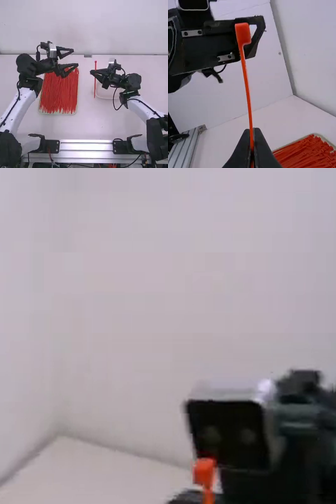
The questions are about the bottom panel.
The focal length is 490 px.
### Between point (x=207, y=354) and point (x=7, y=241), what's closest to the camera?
point (x=7, y=241)

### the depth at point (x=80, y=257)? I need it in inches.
38.1

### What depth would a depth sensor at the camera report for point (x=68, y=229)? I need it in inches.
37.7

